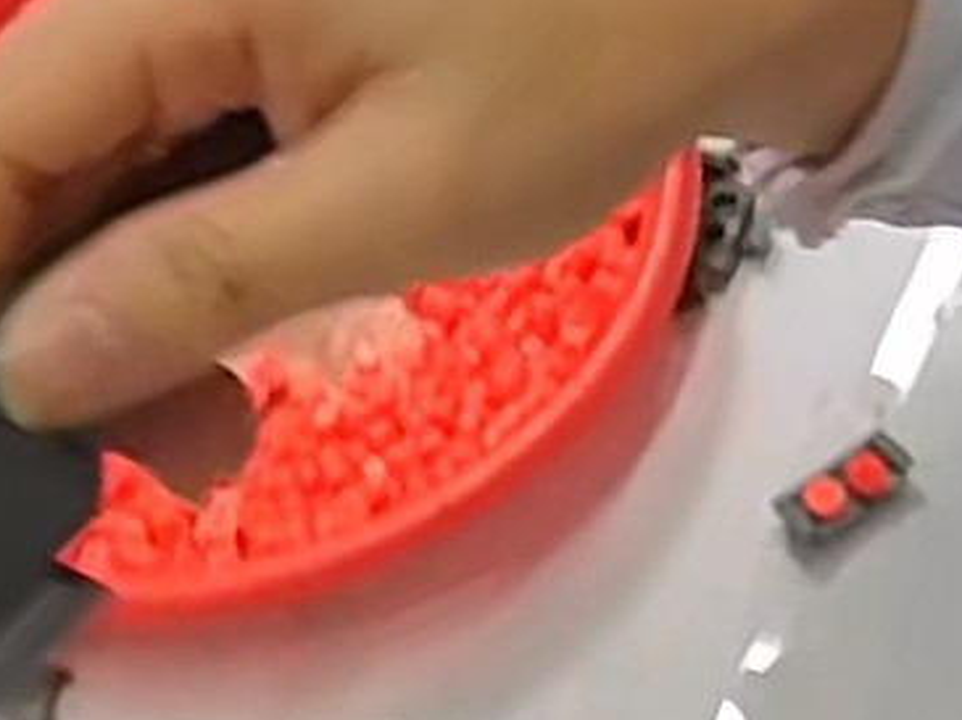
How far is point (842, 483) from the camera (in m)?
0.416
